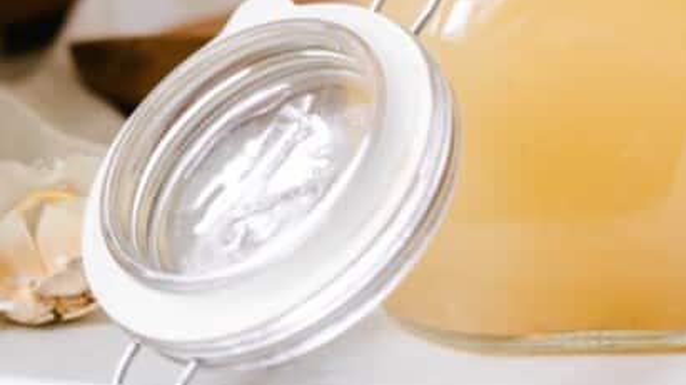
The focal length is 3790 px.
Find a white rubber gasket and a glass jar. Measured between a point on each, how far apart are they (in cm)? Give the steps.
White rubber gasket: pixel (312, 252), depth ≈ 75.6 cm
Glass jar: pixel (596, 50), depth ≈ 78.9 cm
Difference across the image ≈ 6.8 cm
Depth difference = 78.9 - 75.6 = 3.3 cm
Distance = sqrt(difference across the image^2 + depth difference^2) = sqrt(6.8^2 + 3.3^2) = 7.6 cm
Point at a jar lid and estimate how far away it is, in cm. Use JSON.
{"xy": [272, 187], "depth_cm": 78.6}
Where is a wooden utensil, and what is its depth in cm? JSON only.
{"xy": [172, 45], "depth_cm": 91.5}
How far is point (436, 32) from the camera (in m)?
0.807
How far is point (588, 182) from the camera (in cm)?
79.1
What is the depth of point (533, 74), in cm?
79.2
